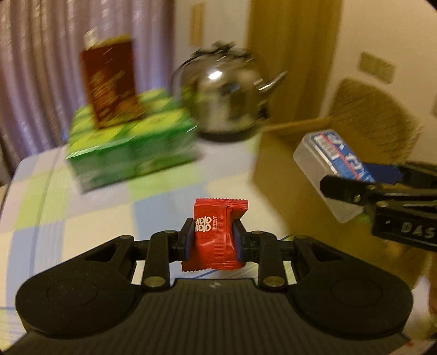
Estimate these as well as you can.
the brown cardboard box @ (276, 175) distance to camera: 0.319 m
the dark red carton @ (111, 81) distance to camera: 0.305 m
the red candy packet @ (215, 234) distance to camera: 0.135 m
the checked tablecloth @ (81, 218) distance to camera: 0.310 m
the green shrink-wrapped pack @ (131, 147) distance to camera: 0.350 m
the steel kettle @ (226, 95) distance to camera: 0.460 m
